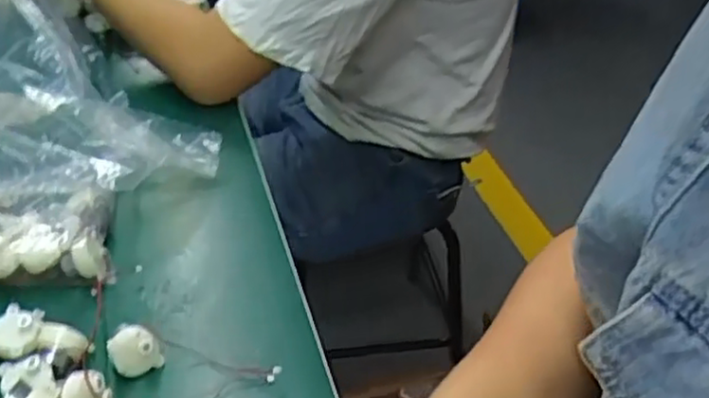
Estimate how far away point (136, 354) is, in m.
0.465
